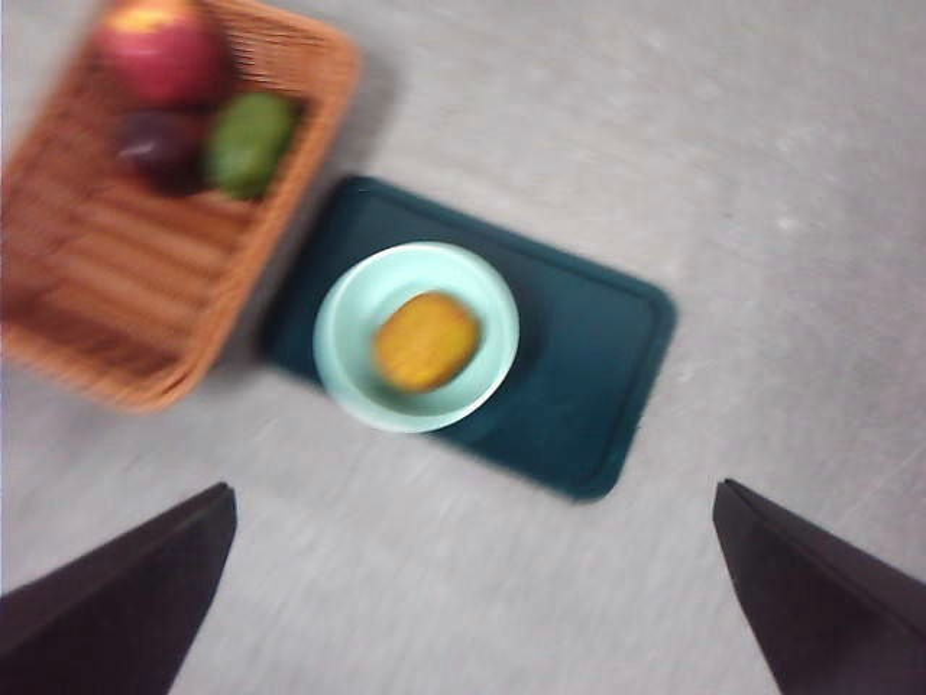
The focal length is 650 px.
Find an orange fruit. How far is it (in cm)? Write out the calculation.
Pixel: (427, 340)
Edge pixels: (386, 382), (464, 304)
Size in the image = √((464 − 386)² + (382 − 304)²) = 110 px
Real size ≈ 7.2 cm
Depth = focal length × real size / size in the image = 650 × 7.2 / 110 = 42.5 cm
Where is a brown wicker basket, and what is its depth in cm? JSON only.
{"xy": [138, 217], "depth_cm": 48.3}
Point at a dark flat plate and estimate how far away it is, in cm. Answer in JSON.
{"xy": [593, 364], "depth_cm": 45.2}
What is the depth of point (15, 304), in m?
0.45
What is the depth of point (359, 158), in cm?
50.4
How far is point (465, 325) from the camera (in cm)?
42.1
